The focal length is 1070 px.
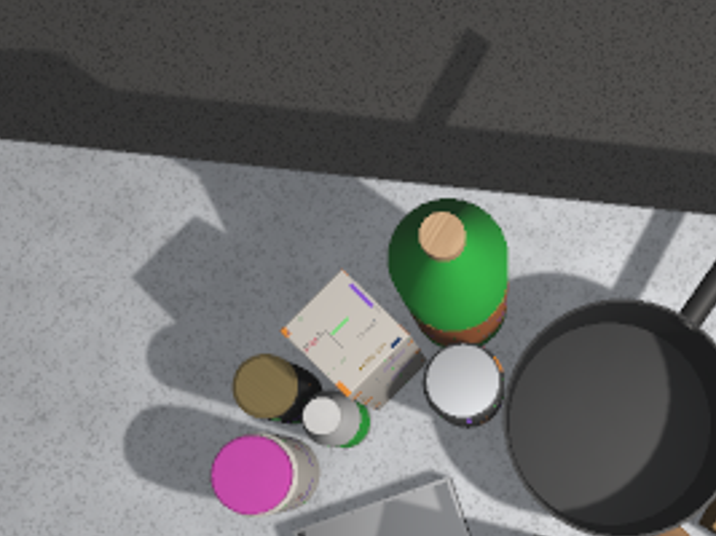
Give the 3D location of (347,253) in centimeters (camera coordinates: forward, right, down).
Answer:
(102.7, -0.9, -1.3)

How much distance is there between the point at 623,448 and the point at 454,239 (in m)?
0.36

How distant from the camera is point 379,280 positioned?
1019mm

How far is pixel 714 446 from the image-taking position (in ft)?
3.02

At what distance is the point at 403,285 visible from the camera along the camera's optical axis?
767 millimetres

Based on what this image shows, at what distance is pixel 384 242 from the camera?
1025 millimetres

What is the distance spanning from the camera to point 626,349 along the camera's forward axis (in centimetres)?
97.2

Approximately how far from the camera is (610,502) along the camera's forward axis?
949 millimetres

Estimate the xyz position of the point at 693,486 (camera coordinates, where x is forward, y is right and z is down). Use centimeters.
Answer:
(92.6, 30.2, 19.7)

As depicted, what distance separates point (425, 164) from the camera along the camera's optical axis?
182.8cm

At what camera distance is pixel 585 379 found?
38.28 inches

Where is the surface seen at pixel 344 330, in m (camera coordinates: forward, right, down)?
(0.803, -0.010, 0.047)

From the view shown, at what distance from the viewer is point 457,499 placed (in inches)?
37.12
